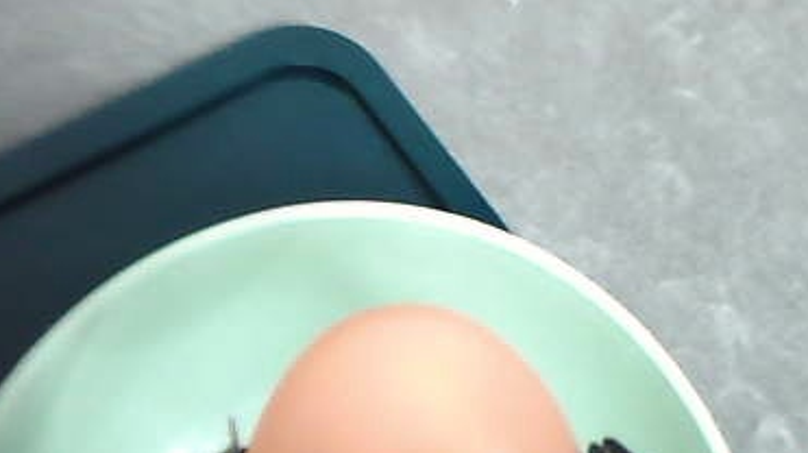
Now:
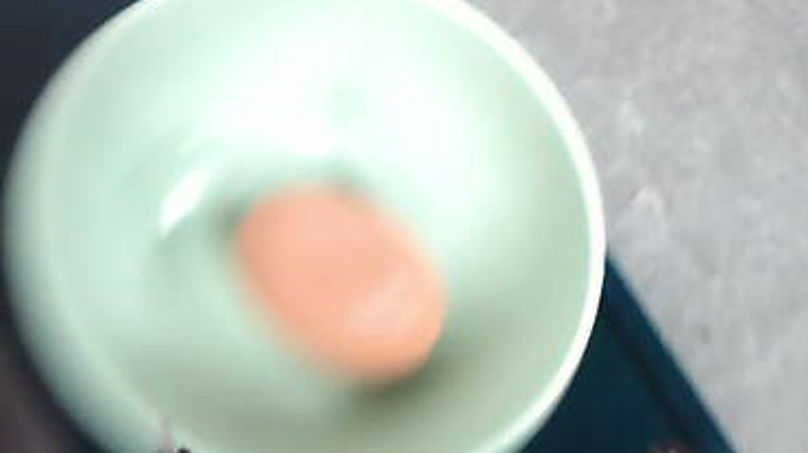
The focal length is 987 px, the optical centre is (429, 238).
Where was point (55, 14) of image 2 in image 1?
[4, 294]
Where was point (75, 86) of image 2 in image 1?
[9, 434]
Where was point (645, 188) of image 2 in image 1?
[768, 416]
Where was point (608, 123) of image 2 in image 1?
[707, 332]
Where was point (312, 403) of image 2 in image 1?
out of view
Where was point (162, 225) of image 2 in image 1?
out of view
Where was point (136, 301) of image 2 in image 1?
out of view
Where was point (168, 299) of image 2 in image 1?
out of view
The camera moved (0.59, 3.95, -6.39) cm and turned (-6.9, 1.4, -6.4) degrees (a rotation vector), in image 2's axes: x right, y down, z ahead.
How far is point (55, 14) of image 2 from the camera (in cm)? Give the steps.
In image 1: (4, 294)
Lens distortion: small
With the camera's turn undone = (4, 294) rotated by (6.9, -1.4, 6.4) degrees = (-23, 125)
Disparity in y = 125 - 14 = 111 px
Pixels from centre = 125 - 238 = -113 px
Depth = (focal length * move down - pixels from centre * move ahead) / disparity = (987 * 3.95 - (-113) * (-6.39)) / 111 = (3898.65 - 722.07) / 111 = 3176.58 / 111 = 28.6 cm
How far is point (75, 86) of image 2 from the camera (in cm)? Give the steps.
In image 1: (9, 434)
Lens distortion: small
With the camera's turn undone = (9, 434) rotated by (6.9, -1.4, 6.4) degrees = (-26, 266)
Disparity in y = 266 - 86 = 180 px
Pixels from centre = 266 - 238 = 28 px
Depth = (focal length * move down - pixels from centre * move ahead) / disparity = (987 * 3.95 - 28 * (-6.39)) / 180 = (3898.65 - (-178.92)) / 180 = 4077.57 / 180 = 22.7 cm
